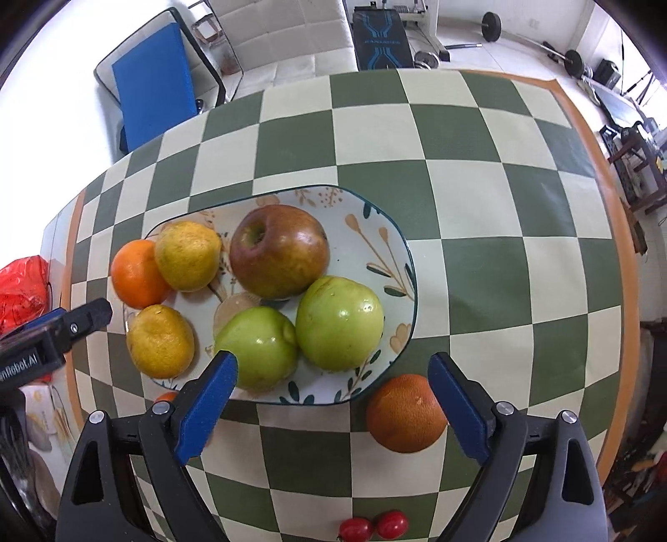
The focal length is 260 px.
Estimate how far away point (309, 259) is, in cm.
14.8
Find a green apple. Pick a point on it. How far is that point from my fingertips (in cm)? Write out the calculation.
Where the fingertips would meet: pixel (333, 354), depth ≈ 12.9 cm
Green apple: pixel (339, 313), depth ≈ 13.8 cm
Ahead = object depth - fingertip depth = 13.8 - 12.9 = 0.9 cm
Right of the fingertips ≈ 0.3 cm
Down from the fingertips ≈ -2.0 cm
Total distance = sqrt(ahead^2 + right^2 + down^2) = sqrt(0.9^2 + 0.3^2 + (-2.0)^2) = 2.2 cm
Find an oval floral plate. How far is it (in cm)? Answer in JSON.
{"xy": [367, 245], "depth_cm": 18.4}
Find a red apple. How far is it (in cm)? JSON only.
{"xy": [279, 251], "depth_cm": 14.1}
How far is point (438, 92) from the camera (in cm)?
20.4
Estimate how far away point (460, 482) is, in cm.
15.8
